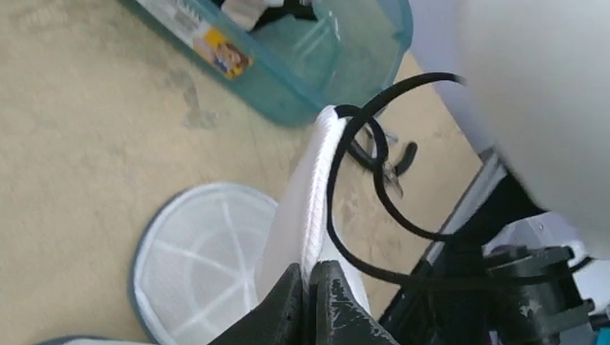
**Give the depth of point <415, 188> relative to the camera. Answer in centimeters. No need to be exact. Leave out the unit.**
56

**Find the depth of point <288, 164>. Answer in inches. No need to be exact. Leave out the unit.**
18

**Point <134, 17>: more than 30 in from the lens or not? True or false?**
false

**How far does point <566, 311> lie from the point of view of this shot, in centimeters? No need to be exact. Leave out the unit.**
38

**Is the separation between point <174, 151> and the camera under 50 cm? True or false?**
true

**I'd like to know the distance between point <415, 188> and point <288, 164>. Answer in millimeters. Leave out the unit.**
178

